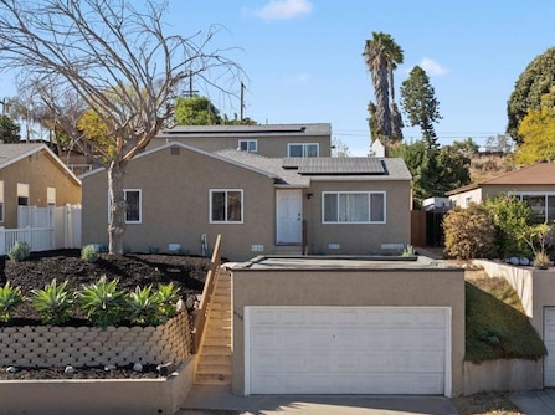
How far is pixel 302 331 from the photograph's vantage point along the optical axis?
12639 mm

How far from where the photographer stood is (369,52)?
51378 millimetres

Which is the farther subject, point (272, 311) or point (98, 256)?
point (98, 256)

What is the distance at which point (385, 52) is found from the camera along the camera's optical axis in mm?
50832

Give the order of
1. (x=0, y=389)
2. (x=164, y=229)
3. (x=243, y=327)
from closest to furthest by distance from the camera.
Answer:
(x=0, y=389), (x=243, y=327), (x=164, y=229)

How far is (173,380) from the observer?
35.8 feet

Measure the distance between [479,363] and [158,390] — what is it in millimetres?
6618

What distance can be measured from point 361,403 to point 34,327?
267 inches

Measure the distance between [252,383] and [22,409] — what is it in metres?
4.48

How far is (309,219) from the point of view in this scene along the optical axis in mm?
22548

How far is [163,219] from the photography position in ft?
67.3

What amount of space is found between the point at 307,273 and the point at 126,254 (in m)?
7.93

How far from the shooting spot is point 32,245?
19714 mm

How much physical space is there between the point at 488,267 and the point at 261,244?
24.2ft

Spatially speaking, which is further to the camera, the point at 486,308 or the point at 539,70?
the point at 539,70

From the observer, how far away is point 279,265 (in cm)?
1379

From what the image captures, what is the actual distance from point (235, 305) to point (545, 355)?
686 centimetres

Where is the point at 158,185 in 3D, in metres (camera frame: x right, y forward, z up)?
(-4.09, 20.57, 0.74)

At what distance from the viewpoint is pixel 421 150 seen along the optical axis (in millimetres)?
37439

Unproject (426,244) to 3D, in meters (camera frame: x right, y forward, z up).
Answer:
(7.05, 29.31, -1.76)

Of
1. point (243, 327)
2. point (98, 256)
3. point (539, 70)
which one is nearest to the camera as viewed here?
point (243, 327)

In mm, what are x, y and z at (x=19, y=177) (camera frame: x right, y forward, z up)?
(-9937, 22729, 1178)

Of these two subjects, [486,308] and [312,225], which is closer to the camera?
[486,308]
